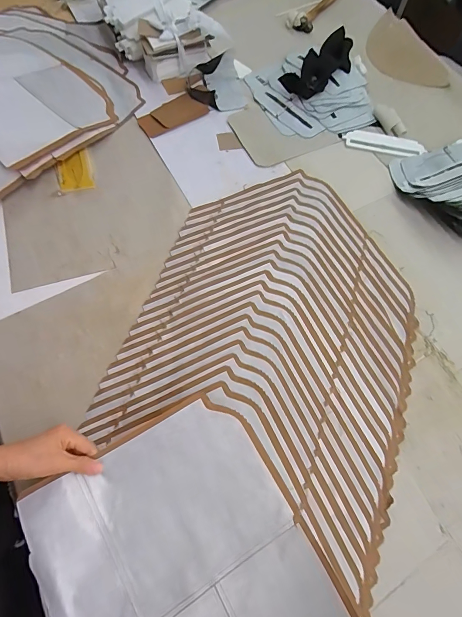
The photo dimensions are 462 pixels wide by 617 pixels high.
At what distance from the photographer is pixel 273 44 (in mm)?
966

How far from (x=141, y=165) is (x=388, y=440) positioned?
2.407ft

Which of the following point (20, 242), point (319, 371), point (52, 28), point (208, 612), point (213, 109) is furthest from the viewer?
point (52, 28)

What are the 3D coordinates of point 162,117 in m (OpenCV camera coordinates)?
(-0.166, -0.463, 0.823)

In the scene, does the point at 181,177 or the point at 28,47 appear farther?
the point at 28,47

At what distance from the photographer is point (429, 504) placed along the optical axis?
0.520m

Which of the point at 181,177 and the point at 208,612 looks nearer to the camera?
the point at 208,612

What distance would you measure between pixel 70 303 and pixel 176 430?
30.9 centimetres

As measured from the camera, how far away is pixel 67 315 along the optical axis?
1.978 feet

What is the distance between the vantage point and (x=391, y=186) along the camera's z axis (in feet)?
2.493

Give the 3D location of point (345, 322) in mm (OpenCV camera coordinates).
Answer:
(209, 25, 617)

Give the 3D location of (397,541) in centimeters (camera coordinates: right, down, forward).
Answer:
(24.2, 33.8, 49.3)

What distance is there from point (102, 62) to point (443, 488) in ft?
4.001

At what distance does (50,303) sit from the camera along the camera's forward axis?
61.0cm

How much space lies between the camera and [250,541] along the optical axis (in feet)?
1.470

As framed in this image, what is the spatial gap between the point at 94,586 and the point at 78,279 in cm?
47.1

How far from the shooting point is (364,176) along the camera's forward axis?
0.778 metres

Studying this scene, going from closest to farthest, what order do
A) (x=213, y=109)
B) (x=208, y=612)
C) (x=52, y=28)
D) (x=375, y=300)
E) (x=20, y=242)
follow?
(x=208, y=612) < (x=375, y=300) < (x=20, y=242) < (x=213, y=109) < (x=52, y=28)

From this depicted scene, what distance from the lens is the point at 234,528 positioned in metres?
0.451

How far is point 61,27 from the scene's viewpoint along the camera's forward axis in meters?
0.938

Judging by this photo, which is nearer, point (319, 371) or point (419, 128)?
point (319, 371)

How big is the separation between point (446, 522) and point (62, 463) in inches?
21.87

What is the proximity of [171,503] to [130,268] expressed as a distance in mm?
419
